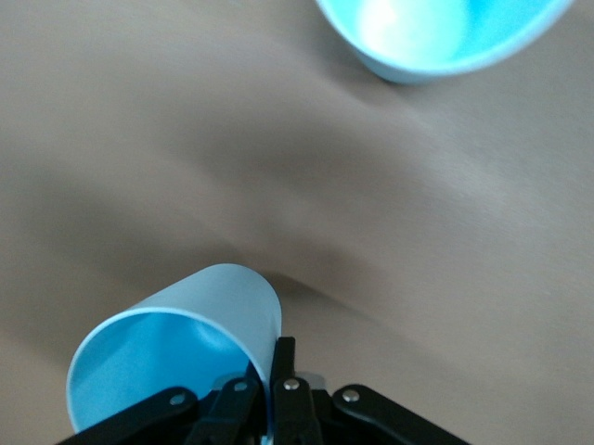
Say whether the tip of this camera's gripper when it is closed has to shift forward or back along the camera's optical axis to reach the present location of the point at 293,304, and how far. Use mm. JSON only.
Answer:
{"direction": "forward", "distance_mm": 53}

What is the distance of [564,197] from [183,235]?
0.689 ft

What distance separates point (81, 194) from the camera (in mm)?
229

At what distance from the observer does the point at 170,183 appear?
0.216 meters

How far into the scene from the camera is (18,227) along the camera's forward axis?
243 mm

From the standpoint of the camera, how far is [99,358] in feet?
0.425

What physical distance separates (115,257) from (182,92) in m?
0.115

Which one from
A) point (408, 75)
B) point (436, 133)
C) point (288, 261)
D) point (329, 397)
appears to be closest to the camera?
point (329, 397)

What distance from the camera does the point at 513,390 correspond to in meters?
0.203

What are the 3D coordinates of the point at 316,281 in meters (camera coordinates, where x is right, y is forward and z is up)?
(0.010, 0.212, -0.034)

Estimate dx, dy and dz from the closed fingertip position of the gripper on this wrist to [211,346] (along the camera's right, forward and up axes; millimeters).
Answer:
(-34, 19, -3)

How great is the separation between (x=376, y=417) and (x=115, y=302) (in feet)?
0.667

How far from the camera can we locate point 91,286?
0.792 ft

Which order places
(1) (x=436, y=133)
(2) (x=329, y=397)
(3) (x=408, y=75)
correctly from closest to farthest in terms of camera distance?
(2) (x=329, y=397), (3) (x=408, y=75), (1) (x=436, y=133)

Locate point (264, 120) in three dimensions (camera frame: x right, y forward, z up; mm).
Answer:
(-20, 199, 57)

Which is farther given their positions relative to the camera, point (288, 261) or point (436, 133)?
point (288, 261)

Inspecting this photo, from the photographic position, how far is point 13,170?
0.234 metres

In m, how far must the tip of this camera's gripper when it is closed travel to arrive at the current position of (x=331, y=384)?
0.079

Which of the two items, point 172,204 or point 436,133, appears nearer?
point 436,133

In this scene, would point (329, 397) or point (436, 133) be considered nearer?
point (329, 397)

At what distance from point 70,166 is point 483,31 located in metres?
0.241

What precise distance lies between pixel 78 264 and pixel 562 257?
29.1 centimetres

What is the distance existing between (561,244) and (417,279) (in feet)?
0.244

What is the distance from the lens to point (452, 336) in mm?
203

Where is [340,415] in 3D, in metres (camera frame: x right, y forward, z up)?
(0.012, 0.106, -0.057)

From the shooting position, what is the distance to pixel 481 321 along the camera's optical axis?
199 mm

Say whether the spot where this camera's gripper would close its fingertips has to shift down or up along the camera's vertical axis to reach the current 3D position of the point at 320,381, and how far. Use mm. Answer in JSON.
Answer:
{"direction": "down", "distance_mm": 38}
